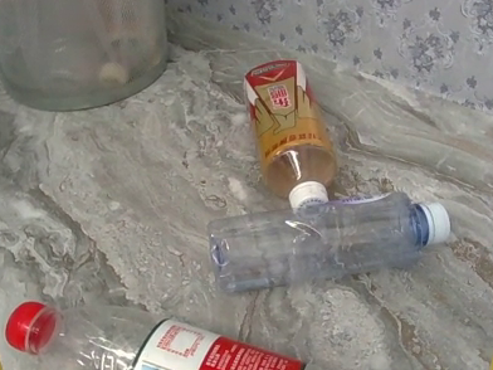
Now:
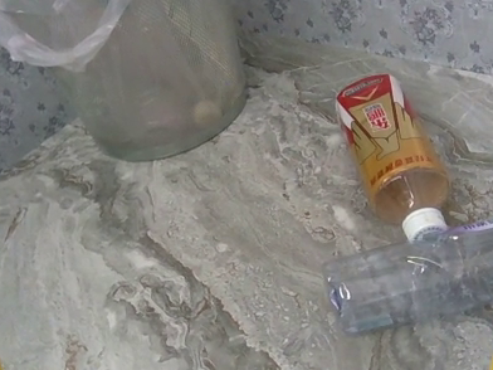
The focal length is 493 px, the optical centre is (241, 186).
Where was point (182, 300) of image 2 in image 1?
[66, 251]
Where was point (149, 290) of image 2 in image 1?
[32, 239]
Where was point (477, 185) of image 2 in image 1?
[362, 172]
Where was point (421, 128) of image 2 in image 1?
[319, 114]
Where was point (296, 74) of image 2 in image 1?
[212, 55]
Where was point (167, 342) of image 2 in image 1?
[44, 291]
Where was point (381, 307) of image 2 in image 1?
[260, 271]
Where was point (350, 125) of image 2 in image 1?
[254, 101]
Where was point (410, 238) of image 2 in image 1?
[294, 208]
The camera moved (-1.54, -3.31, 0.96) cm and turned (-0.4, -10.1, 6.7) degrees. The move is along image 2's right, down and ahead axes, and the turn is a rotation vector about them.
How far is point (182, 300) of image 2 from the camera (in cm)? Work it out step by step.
In image 1: (66, 251)
Lens distortion: small
With the camera's turn undone = (66, 251) rotated by (0.4, 10.1, -6.7) degrees = (167, 259)
Disparity in y = 259 - 300 = -41 px
Pixels from centre = 259 - 186 = 73 px
Depth = (focal length * move down - pixels from centre * move ahead) / disparity = (493 * (-3.31) - 73 * 0.96) / (-41) = (-1631.83 - 70.08) / (-41) = -1701.91 / (-41) = 41.5 cm
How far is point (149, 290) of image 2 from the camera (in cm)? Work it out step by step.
In image 1: (32, 239)
Lens distortion: small
With the camera's turn undone = (32, 239) rotated by (0.4, 10.1, -6.7) degrees = (135, 251)
Disparity in y = 251 - 290 = -39 px
Pixels from centre = 251 - 186 = 65 px
Depth = (focal length * move down - pixels from centre * move ahead) / disparity = (493 * (-3.31) - 65 * 0.96) / (-39) = (-1631.83 - 62.4) / (-39) = -1694.23 / (-39) = 43.4 cm
